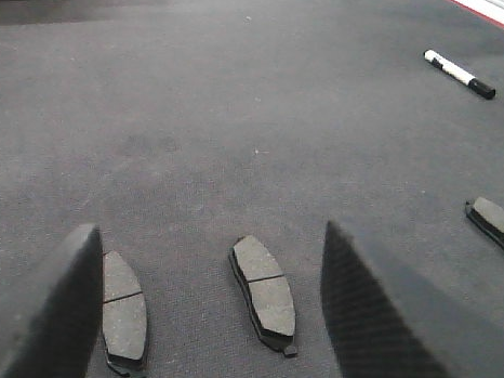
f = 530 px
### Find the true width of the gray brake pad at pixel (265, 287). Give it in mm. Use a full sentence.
The real-world width of the gray brake pad at pixel (265, 287) is close to 36 mm.

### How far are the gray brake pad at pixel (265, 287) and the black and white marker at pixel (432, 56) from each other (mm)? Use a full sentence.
Measured point to point, the gray brake pad at pixel (265, 287) and the black and white marker at pixel (432, 56) are 563 mm apart.

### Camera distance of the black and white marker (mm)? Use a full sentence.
The camera sees the black and white marker at a depth of 839 mm.

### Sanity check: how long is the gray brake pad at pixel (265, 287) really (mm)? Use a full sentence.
Measured end to end, the gray brake pad at pixel (265, 287) is approximately 108 mm.

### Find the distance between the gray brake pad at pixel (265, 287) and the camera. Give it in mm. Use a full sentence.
The distance from the camera to the gray brake pad at pixel (265, 287) is 424 mm.

